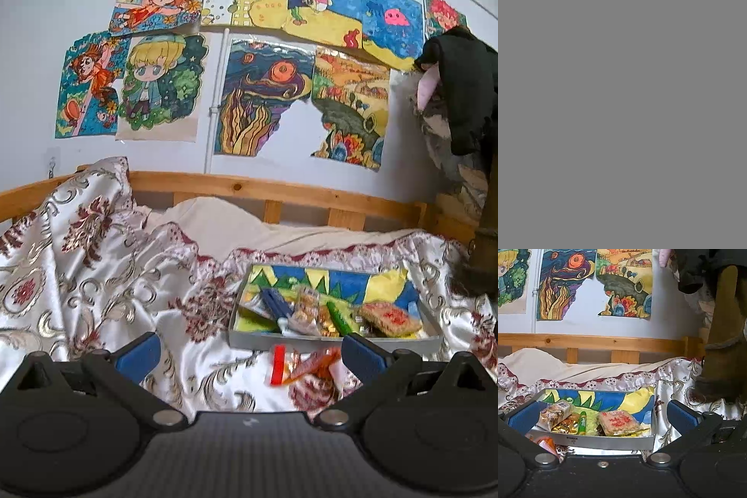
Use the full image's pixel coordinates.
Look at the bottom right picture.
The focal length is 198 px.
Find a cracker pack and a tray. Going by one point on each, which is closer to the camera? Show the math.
Cracker pack: at (618, 422), depth ≈ 40.9 cm
Tray: at (601, 441), depth ≈ 36.5 cm
Depths: 36.5 < 40.9
Closer: tray
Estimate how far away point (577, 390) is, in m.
0.63
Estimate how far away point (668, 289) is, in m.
0.84
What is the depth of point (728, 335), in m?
0.41
